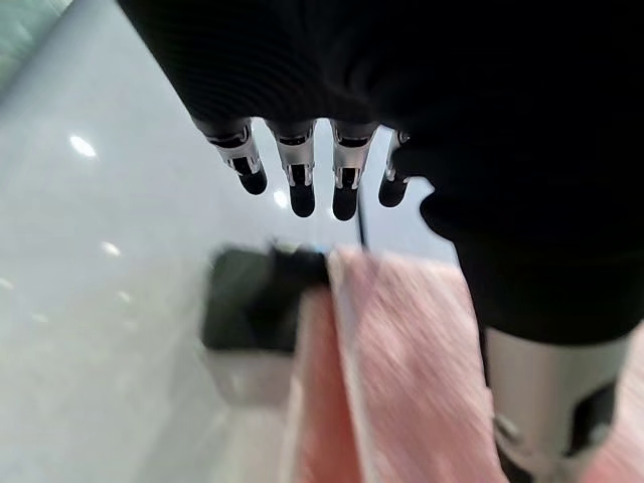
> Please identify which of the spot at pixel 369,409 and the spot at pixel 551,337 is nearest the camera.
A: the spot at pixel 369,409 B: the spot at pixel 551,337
B
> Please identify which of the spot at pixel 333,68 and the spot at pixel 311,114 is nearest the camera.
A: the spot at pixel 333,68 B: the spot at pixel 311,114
A
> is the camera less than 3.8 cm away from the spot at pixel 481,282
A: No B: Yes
A
